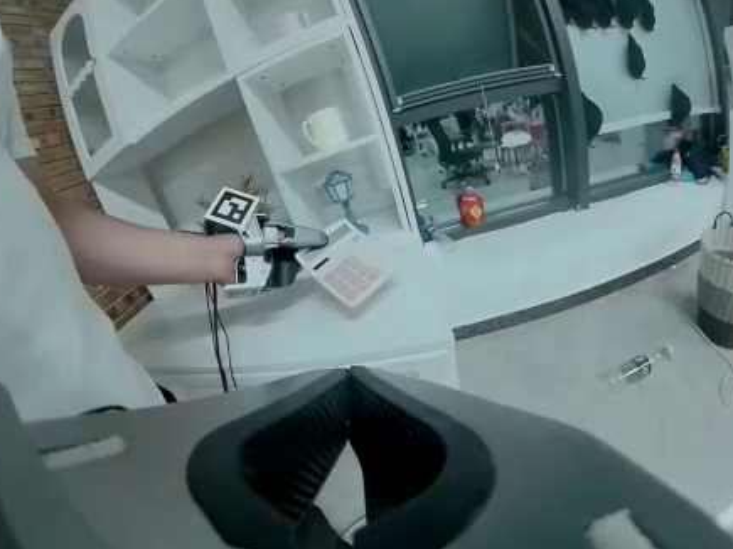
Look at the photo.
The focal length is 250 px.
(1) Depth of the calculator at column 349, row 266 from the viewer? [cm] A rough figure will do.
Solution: 40 centimeters
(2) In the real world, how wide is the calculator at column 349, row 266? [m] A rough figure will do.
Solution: 0.11 meters
